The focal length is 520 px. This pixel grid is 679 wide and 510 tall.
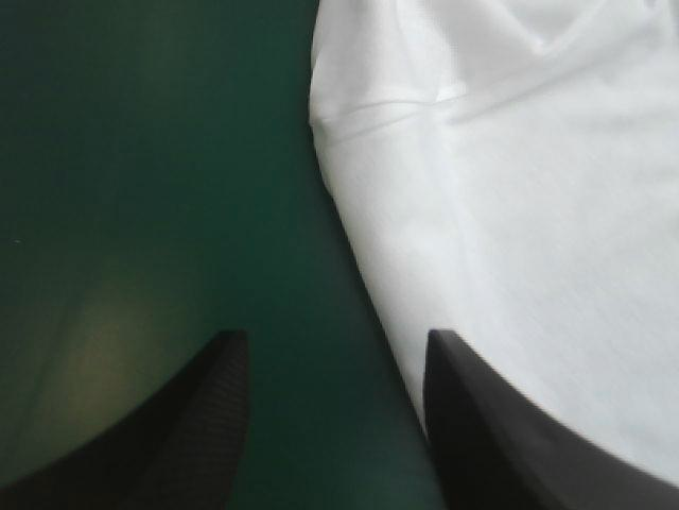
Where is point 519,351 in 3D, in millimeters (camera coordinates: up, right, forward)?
(-51, 76, 218)

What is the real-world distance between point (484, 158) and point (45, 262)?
197mm

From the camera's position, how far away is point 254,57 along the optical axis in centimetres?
25.1

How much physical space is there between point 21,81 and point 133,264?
0.344ft

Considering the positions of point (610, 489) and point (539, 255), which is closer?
point (610, 489)

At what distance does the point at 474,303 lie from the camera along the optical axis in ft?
0.711

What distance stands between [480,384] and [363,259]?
0.129 meters

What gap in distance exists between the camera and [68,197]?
0.236 meters

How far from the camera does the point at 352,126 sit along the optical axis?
22.5 cm

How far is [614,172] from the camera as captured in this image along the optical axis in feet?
0.761

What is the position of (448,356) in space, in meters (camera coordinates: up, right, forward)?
(-0.025, 0.022, 0.101)

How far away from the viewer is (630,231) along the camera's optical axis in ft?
0.745

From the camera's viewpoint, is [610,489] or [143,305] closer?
[610,489]

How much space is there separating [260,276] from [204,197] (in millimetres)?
45

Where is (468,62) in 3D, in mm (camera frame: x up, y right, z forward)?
(76, 60, 240)

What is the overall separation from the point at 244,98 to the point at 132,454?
19.9 cm

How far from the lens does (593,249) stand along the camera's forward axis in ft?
0.739

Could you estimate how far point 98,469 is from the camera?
0.217 feet

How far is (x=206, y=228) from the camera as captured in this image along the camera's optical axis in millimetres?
233

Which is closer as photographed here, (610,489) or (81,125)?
(610,489)

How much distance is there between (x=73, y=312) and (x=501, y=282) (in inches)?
7.16
